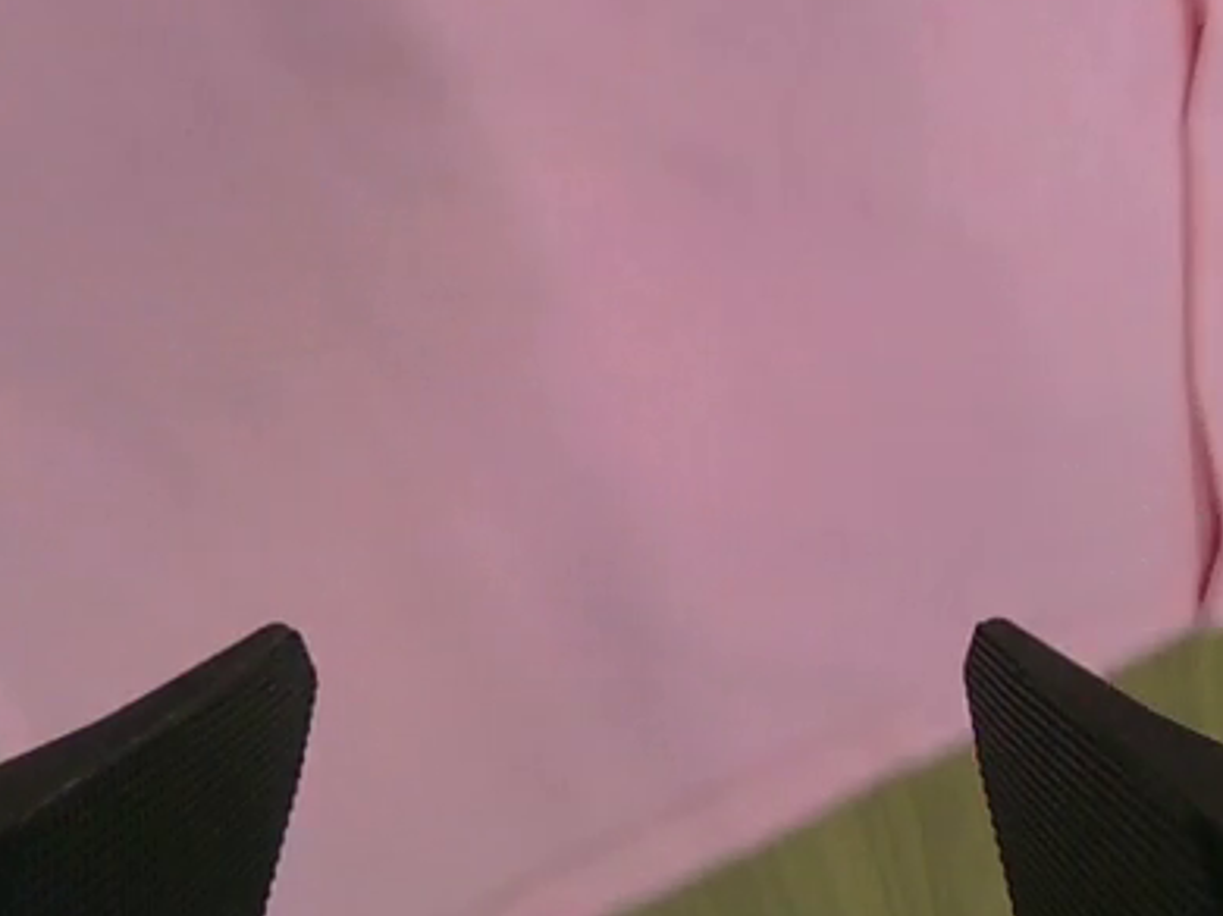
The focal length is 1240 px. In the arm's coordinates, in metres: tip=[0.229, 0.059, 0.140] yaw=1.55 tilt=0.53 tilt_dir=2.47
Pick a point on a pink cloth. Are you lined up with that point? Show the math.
Pink cloth: at (625, 227)
Where the gripper would land: (449, 327)
Error right in the image ≈ 0.038 m
Error up in the image ≈ 0.017 m
Image right, in the arm's axes = (cos(yaw), sin(yaw)) = (cos(1.55), sin(1.55)) = (0.021, 1.000)
Image up, in the arm's axes = (-sin(yaw), cos(yaw)) = (-1.000, 0.021)
Move = error right × image right + error up × image up = 0.038 × (0.021, 1.000) + 0.017 × (-1.000, 0.021) = (-0.016, 0.038) m
Target = tip + move = (0.229, 0.059) + (-0.016, 0.038) = (0.213, 0.097) m
Length of the move = √((-0.016)² + 0.038²) = 0.041 m
Lined up (within 0.02 m)? 0.041 ≥ 0.02, so no
